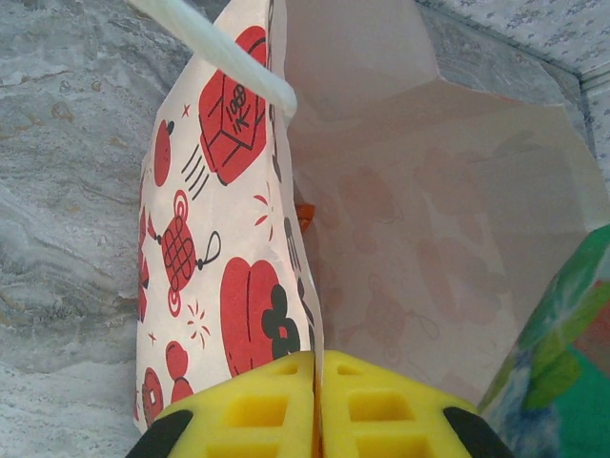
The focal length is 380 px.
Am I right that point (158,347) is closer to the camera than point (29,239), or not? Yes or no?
yes

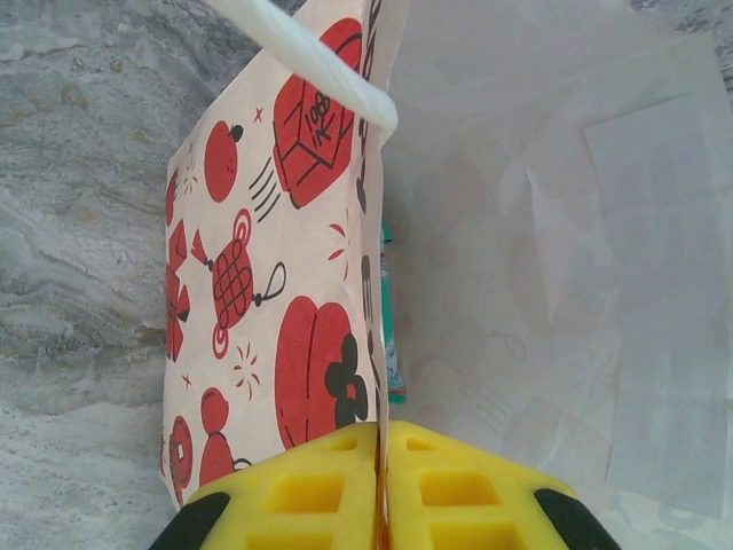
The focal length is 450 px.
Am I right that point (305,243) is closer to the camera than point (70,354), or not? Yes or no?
yes

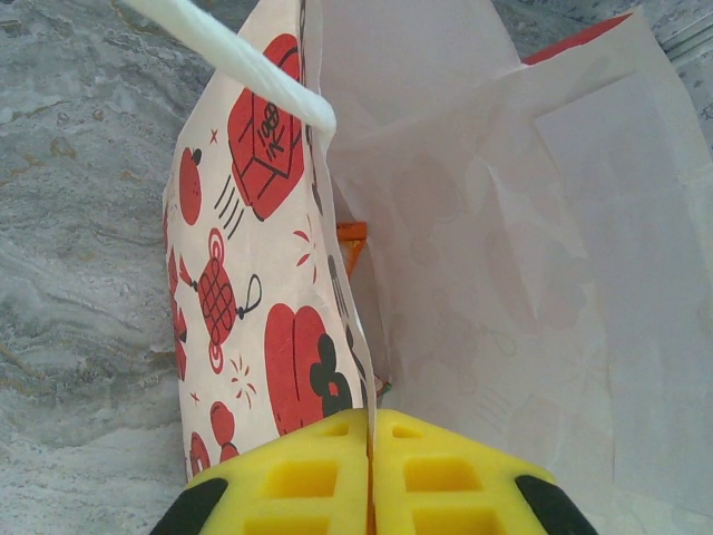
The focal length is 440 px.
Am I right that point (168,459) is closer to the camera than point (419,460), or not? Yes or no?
no

